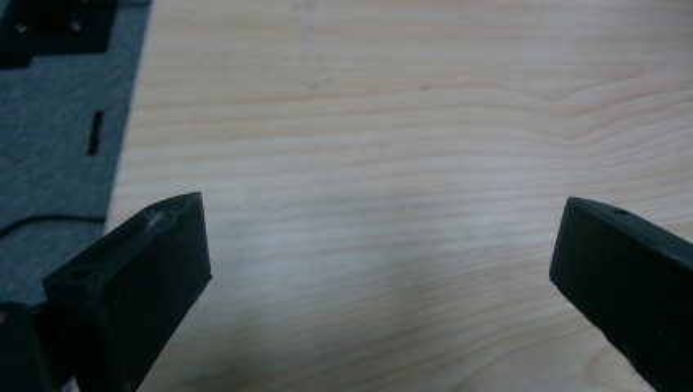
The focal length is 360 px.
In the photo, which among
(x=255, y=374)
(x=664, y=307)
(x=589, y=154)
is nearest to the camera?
(x=664, y=307)

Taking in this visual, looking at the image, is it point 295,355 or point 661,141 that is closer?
point 295,355

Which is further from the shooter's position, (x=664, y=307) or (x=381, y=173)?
(x=381, y=173)

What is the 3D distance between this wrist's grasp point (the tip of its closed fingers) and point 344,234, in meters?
0.03

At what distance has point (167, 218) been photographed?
0.248ft

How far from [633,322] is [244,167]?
131 millimetres

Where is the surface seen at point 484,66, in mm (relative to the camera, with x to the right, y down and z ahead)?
(73, -69, 188)

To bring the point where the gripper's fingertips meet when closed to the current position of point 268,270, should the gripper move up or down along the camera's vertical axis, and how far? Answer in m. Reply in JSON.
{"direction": "down", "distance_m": 0.019}

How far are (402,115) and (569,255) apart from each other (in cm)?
10.1

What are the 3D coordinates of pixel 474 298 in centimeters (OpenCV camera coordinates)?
(4.6, 3.6, 12.6)

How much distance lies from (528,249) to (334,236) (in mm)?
76

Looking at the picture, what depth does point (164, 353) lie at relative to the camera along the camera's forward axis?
0.11 metres

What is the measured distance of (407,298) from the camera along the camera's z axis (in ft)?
0.41

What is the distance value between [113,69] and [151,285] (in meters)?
1.12

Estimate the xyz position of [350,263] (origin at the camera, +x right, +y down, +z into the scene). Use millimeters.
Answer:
(1, 25, 130)

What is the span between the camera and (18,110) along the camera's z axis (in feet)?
2.78

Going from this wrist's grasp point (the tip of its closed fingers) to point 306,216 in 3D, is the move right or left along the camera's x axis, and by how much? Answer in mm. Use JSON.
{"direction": "left", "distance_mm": 25}

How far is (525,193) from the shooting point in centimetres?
15.0

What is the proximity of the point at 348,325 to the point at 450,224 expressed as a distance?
5.6cm

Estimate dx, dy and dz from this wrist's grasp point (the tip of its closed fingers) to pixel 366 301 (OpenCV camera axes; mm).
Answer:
(-3, 29, 10)

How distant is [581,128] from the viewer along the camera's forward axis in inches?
6.70

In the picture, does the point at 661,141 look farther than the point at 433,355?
Yes

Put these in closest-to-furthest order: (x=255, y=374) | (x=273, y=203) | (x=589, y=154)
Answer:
(x=255, y=374) < (x=273, y=203) < (x=589, y=154)

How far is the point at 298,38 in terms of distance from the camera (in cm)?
19.0

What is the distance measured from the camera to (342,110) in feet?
0.55

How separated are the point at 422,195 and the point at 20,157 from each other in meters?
0.99

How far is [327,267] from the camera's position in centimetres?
12.9
